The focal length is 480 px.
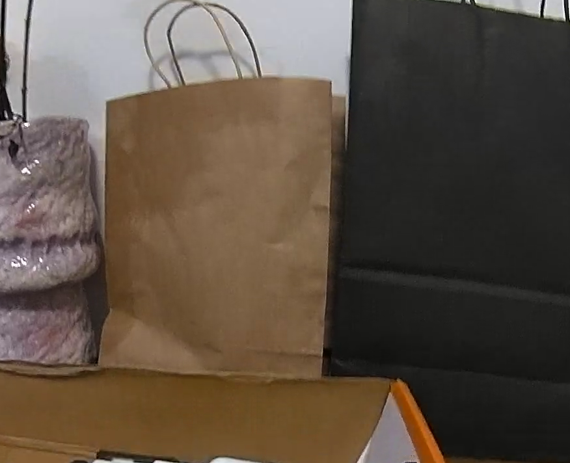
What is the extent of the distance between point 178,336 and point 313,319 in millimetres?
116

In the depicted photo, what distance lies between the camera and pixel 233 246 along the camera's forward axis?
372 mm

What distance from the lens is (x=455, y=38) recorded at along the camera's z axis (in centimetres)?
30.0

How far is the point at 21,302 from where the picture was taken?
0.374 metres

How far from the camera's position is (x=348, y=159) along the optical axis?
1.037 feet

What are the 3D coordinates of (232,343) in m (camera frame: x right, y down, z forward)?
(-0.041, 0.087, 0.370)

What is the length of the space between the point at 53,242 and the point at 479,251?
327 mm

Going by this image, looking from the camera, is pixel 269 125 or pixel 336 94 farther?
pixel 336 94

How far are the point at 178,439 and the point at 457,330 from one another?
198 mm

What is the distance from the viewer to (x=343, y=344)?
32.2 centimetres

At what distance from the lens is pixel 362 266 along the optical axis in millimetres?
317

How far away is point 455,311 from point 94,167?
35.1 cm

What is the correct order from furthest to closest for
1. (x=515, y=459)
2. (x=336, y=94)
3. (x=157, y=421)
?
(x=336, y=94)
(x=515, y=459)
(x=157, y=421)

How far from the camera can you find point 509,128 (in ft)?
0.972

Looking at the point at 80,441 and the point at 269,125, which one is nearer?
the point at 80,441

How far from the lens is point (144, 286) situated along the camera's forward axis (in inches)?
15.93

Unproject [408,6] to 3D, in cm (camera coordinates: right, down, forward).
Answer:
(8.5, -16.1, 30.5)

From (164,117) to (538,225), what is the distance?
300 millimetres

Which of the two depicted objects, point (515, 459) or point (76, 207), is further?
point (76, 207)

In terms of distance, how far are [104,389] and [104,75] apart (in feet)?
1.056

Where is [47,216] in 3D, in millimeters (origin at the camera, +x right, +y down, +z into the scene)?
(-193, -21, 366)

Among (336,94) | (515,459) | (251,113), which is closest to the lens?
(515,459)

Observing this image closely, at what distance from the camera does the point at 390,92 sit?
0.309 metres
